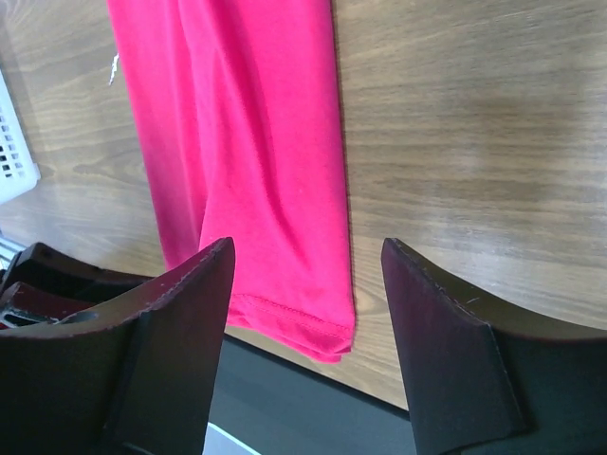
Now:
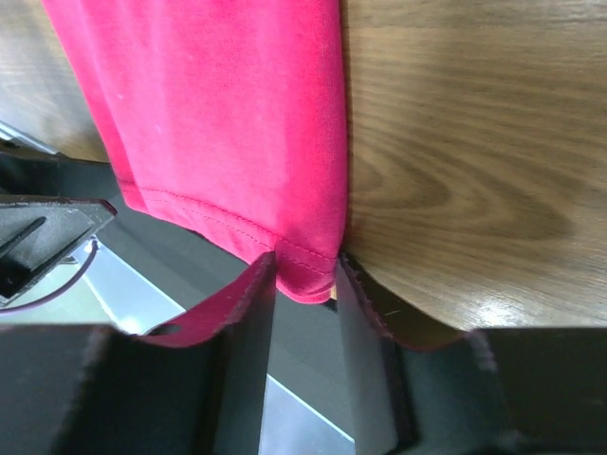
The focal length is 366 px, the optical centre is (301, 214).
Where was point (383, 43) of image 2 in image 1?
[365, 252]
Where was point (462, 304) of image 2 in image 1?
hidden
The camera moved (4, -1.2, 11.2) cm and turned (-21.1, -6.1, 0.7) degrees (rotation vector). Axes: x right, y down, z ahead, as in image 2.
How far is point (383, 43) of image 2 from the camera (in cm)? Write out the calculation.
Same point in image 1: (365, 252)
Lens distortion: small
Corrected for the turn = (365, 252) rotated by (21.1, 6.1, -0.7) degrees = (409, 113)
Parallax in y = 113 - 43 = 70 px
Pixels from centre = 113 - 214 = -101 px
Depth = (focal length * move down - pixels from centre * move ahead) / parallax = (366 * (-1.2) - (-101) * 11.2) / 70 = (-439.2 - (-1131.2)) / 70 = 692 / 70 = 9.9 cm
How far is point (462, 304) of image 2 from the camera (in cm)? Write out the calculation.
Same point in image 1: hidden, so can't triangulate
Estimated depth: about 13.1 cm
